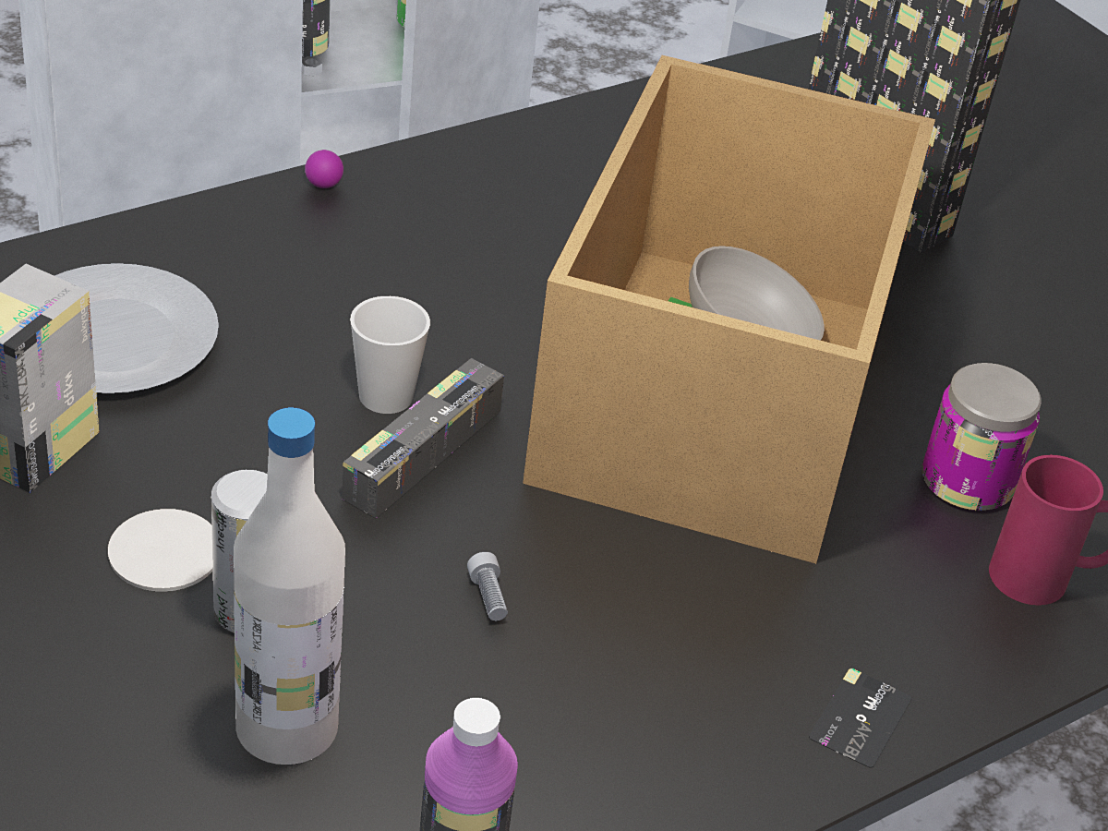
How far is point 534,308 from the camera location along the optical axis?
73.39 inches

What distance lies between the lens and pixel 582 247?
1.578 metres

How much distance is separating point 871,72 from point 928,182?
12.5 centimetres

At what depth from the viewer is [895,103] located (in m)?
1.945

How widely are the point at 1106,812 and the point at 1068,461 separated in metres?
1.092

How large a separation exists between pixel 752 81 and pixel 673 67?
74 mm

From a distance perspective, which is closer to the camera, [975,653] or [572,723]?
[572,723]

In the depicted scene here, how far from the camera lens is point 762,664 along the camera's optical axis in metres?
1.545

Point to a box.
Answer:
(422, 438)

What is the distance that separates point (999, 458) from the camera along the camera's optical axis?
1661mm

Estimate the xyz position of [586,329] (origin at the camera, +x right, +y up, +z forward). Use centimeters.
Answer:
(2.6, 6.9, 155.3)

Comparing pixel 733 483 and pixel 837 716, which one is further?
pixel 733 483

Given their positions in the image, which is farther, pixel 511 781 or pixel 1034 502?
pixel 1034 502

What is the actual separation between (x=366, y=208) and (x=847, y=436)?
0.636 m

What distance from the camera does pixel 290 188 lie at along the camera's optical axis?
197.4cm

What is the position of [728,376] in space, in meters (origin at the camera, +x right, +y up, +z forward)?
(0.139, 0.031, 1.541)

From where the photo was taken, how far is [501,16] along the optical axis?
2.495 meters

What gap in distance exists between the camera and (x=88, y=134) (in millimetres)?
2451

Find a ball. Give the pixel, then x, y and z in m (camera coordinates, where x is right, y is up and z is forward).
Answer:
(324, 169), at (-0.231, 0.248, 1.953)
